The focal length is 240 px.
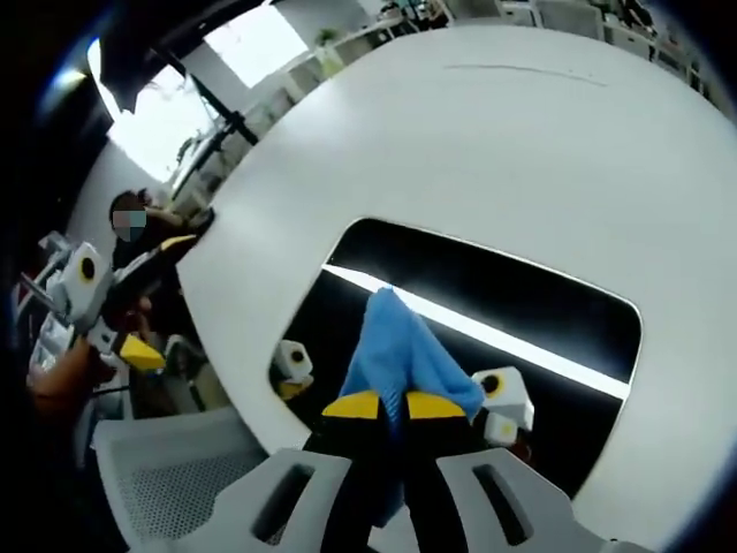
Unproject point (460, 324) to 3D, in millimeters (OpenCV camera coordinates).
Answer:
(45, 25, 131)

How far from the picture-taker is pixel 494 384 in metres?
0.109

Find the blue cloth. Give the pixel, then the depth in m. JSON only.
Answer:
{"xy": [397, 351], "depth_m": 0.115}

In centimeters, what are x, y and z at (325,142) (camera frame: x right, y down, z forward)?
(-8.1, -20.4, 31.0)

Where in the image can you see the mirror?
(495,300)

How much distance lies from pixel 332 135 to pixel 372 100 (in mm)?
100

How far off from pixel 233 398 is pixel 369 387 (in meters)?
0.177

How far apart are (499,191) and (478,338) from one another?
111mm

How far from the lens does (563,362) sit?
96 millimetres

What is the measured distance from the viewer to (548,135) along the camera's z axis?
158 millimetres

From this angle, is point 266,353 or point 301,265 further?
point 301,265

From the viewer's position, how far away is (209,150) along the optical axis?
569 millimetres

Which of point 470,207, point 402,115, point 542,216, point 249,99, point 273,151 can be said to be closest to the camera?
point 542,216

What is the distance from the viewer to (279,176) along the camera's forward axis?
32.5 cm

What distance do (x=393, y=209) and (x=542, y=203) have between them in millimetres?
119

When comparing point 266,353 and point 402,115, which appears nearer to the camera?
point 266,353

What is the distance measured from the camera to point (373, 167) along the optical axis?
0.230 meters

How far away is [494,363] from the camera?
0.374ft

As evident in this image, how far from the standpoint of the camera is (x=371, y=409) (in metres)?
0.083
